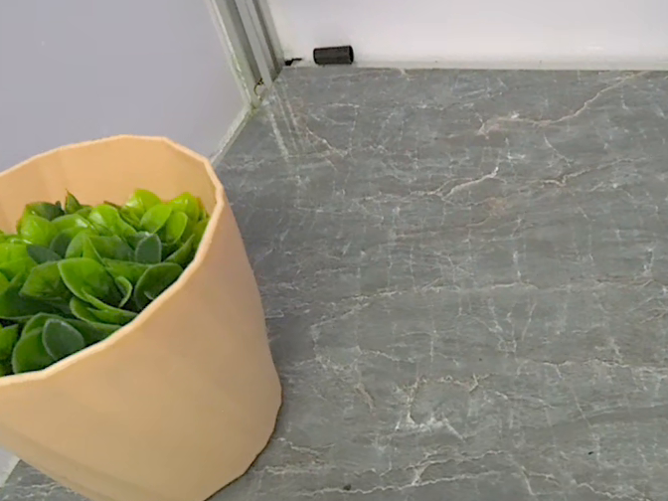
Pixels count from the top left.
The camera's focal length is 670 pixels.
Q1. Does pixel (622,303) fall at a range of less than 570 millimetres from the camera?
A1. Yes

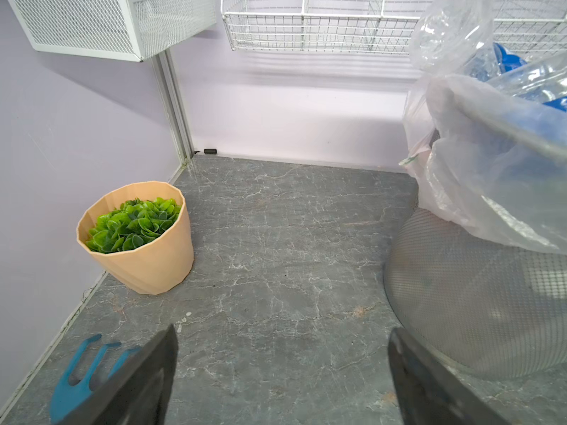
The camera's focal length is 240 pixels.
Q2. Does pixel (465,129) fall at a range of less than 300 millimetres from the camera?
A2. Yes

